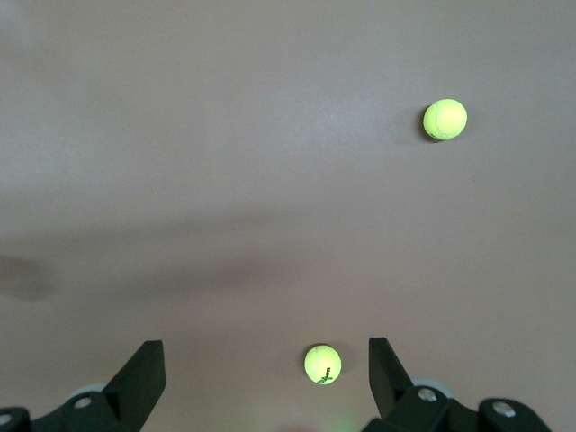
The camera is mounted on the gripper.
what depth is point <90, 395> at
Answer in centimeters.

10.7 cm

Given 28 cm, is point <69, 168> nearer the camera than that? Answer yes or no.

no

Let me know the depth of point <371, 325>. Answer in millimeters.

681 mm

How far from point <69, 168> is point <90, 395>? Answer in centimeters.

63.0 cm

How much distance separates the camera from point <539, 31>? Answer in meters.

0.594 m

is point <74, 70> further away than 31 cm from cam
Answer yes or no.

yes

